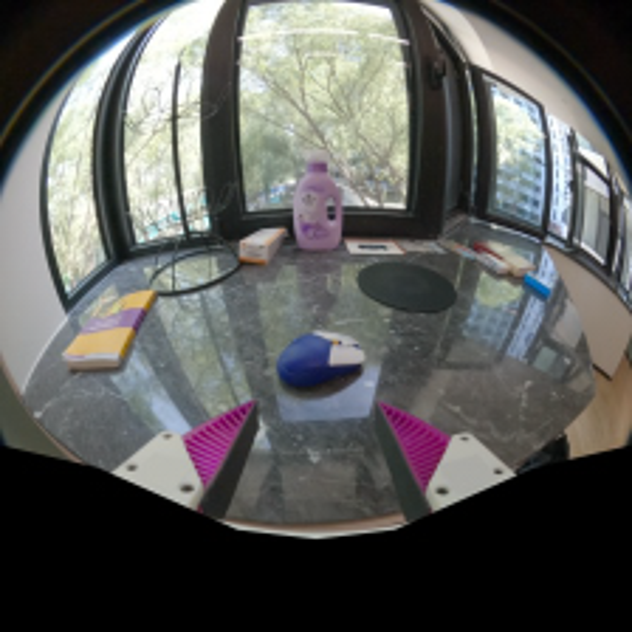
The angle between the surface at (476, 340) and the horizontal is 0 degrees.
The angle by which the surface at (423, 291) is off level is 1 degree.
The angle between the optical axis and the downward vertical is 55 degrees.
